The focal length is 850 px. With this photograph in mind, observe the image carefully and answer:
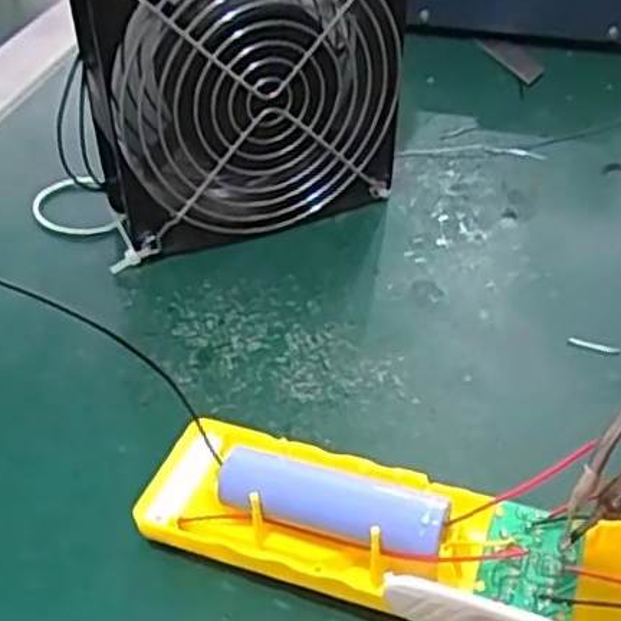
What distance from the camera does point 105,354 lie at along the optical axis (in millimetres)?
316

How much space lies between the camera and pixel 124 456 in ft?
0.921

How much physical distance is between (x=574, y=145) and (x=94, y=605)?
0.318 m

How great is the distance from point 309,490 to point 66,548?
0.079 metres

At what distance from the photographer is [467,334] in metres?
0.324

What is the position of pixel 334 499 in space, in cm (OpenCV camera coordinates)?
(0.7, 5.3, 23.6)

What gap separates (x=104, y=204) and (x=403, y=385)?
156 mm

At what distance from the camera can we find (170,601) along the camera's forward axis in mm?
243

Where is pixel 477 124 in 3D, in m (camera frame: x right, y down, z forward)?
(0.086, -0.095, 0.442)

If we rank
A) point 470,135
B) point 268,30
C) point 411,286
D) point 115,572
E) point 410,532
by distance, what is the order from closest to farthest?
point 410,532 < point 115,572 < point 268,30 < point 411,286 < point 470,135

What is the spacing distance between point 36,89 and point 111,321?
186 mm

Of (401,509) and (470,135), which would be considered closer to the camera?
(401,509)

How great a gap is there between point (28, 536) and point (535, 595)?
0.499 feet

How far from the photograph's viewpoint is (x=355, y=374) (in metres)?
0.311

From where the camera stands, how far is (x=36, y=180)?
0.401 meters

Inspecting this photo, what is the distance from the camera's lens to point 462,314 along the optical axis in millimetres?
335

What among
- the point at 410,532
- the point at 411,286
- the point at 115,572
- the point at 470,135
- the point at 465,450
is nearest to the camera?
the point at 410,532

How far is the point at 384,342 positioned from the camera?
0.322m

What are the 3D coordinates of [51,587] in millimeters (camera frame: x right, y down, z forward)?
(-76, 81, 246)

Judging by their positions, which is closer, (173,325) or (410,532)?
(410,532)

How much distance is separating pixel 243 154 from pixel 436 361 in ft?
0.370

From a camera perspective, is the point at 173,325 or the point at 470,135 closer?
the point at 173,325

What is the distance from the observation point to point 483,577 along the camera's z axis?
0.714ft
